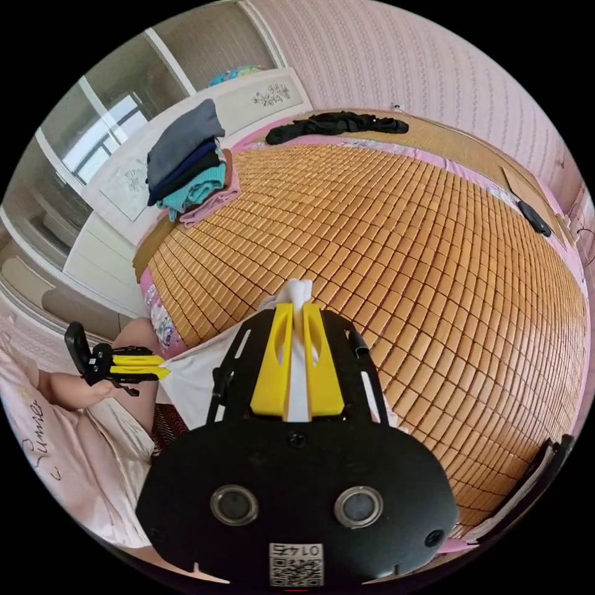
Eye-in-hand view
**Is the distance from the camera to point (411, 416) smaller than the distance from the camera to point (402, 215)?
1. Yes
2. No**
1

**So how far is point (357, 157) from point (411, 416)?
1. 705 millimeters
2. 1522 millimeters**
1

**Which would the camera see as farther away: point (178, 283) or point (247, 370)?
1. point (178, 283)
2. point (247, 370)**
1

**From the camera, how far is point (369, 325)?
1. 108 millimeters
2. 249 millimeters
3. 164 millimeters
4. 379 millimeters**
2

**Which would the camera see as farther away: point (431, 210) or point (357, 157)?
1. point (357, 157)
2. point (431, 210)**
1

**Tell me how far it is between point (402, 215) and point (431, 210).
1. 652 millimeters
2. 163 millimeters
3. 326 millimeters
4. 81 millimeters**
4

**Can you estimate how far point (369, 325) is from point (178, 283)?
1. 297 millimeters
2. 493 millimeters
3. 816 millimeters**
2

